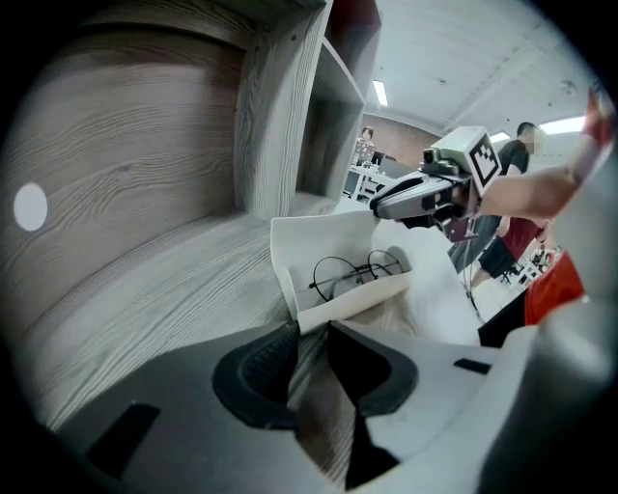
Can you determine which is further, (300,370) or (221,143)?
(221,143)

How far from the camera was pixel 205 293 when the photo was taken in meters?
0.116

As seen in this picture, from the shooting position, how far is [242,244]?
0.596ft

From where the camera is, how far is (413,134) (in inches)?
105.07

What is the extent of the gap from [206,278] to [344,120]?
1.473 ft

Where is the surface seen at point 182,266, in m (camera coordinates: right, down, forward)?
(-0.142, 0.022, 0.132)

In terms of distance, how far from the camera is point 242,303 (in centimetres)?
11.8

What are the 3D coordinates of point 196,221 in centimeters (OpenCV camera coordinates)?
(-18.5, -4.2, 20.3)

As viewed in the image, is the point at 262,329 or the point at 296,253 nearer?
the point at 262,329

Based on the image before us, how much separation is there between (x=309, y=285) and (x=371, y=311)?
0.069 meters

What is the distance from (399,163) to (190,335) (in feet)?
7.514

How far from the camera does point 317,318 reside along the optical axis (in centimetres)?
11.3

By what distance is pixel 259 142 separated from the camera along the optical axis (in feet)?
0.583

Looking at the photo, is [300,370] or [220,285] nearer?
[300,370]

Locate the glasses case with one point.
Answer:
(352,295)

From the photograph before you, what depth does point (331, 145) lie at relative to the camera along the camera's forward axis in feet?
1.152

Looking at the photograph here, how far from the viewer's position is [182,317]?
0.303 feet

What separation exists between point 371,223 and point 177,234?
10.61 inches
